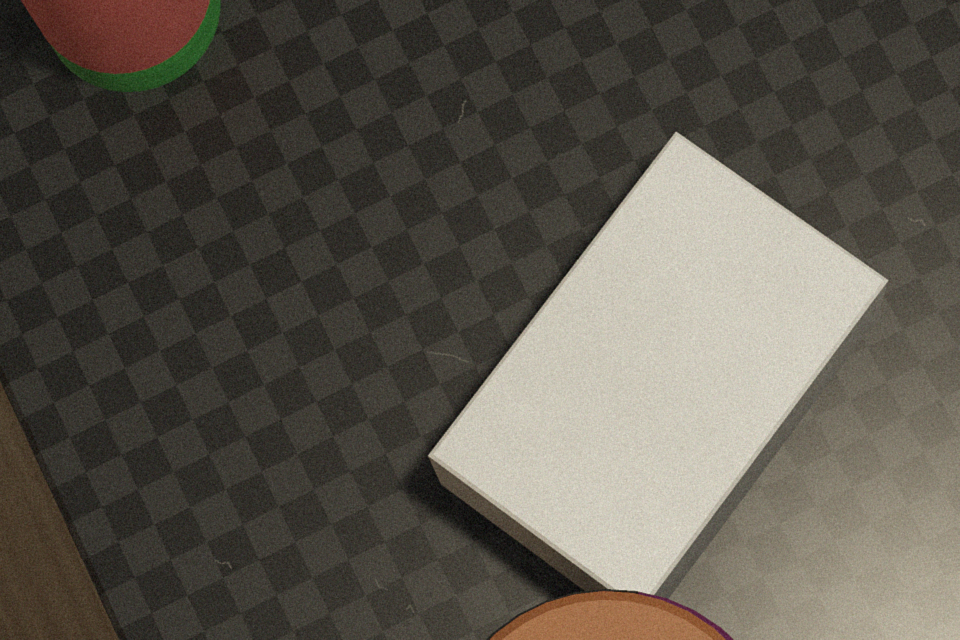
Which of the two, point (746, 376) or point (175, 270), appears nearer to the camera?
point (746, 376)

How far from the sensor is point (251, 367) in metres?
0.710

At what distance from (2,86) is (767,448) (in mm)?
211

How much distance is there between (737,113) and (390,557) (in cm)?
13.6

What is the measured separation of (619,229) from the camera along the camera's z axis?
0.672 m

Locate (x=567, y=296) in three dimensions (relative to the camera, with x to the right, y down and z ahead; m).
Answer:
(0.020, -0.005, 0.669)

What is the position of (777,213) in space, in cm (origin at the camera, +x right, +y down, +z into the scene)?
(6.7, -2.4, 67.0)

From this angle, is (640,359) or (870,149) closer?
(640,359)

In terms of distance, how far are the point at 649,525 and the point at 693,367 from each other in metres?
0.037

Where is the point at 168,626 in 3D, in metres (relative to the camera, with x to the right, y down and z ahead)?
(-0.073, 0.072, 0.698)

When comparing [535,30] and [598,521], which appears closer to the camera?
[598,521]

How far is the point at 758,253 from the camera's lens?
668mm

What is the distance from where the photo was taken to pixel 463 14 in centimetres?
72.7

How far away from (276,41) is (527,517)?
0.477 ft

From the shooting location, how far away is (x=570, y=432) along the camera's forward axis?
2.172 ft

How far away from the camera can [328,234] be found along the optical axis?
717mm

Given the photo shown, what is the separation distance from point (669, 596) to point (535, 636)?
0.102 meters

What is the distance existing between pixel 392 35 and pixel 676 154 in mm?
90

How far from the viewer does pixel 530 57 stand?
2.373 feet

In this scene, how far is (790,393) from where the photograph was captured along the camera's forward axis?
66.1cm

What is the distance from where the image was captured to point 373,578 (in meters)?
0.697
